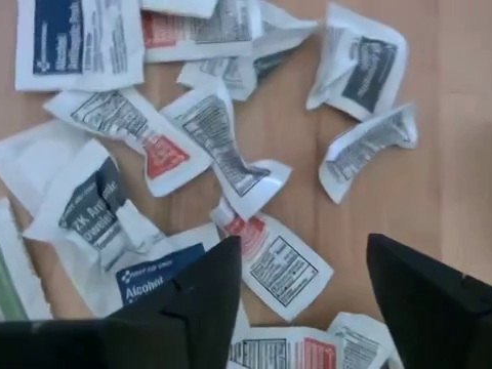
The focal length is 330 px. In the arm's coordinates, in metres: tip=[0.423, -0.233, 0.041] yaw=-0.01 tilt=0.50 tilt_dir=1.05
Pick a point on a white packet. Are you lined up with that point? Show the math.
White packet: pixel (80, 49)
Going straight down, the gripper lands at: (271, 238)
Error right in the image ≈ -0.081 m
Error up in the image ≈ 0.077 m
Image right, in the arm's axes = (cos(yaw), sin(yaw)) = (cos(-0.01), sin(-0.01)) = (1.000, -0.010)
Image up, in the arm's axes = (-sin(yaw), cos(yaw)) = (0.010, 1.000)
Move = error right × image right + error up × image up = -0.081 × (1.000, -0.010) + 0.077 × (0.010, 1.000) = (-0.080, 0.078) m
Goal = tip + move = (0.423, -0.233) + (-0.080, 0.078) = (0.343, -0.155) m
Length of the move = √((-0.080)² + 0.078²) = 0.112 m
Lined up (within 0.02 m)? 0.112 ≥ 0.02, so no
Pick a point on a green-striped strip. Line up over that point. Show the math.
Green-striped strip: pixel (12, 309)
Going straight down, the gripper lands at: (271, 238)
Error right in the image ≈ -0.101 m
Error up in the image ≈ -0.026 m
Image right, in the arm's axes = (cos(yaw), sin(yaw)) = (cos(-0.01), sin(-0.01)) = (1.000, -0.010)
Image up, in the arm's axes = (-sin(yaw), cos(yaw)) = (0.010, 1.000)
Move = error right × image right + error up × image up = -0.101 × (1.000, -0.010) + (-0.026) × (0.010, 1.000) = (-0.101, -0.025) m
Goal = tip + move = (0.423, -0.233) + (-0.101, -0.025) = (0.322, -0.258) m
Length of the move = √((-0.101)² + (-0.025)²) = 0.104 m
Lined up before the move (within 0.02 m)? 0.104 ≥ 0.02, so no
